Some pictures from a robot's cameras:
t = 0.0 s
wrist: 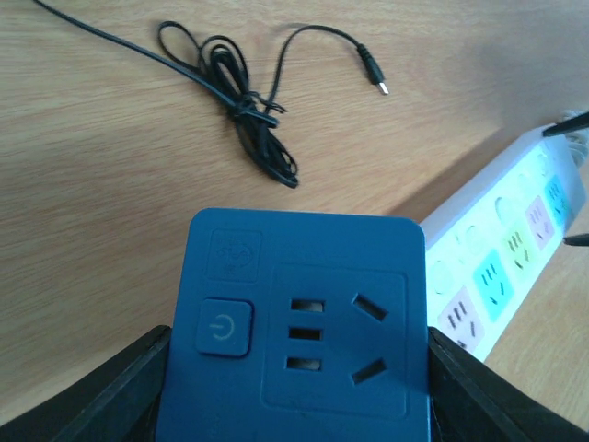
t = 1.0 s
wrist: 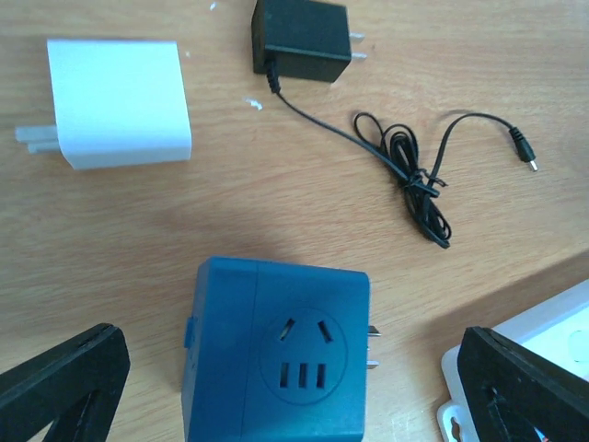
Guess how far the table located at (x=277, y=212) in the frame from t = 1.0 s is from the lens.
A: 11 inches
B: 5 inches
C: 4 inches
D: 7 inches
D
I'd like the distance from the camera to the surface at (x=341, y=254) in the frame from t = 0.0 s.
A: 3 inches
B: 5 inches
A
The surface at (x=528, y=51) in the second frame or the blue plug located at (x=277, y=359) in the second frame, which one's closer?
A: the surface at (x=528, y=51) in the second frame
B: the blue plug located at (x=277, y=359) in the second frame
B
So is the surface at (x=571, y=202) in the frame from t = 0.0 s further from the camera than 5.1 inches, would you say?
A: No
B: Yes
B
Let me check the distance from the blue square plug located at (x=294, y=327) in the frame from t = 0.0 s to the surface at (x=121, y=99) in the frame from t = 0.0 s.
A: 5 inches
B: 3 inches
A
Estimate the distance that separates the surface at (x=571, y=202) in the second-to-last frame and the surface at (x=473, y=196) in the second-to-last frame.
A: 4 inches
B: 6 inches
B
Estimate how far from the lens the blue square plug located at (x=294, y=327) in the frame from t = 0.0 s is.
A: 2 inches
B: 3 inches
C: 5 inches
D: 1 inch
B
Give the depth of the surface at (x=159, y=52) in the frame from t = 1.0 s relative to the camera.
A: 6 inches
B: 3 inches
A
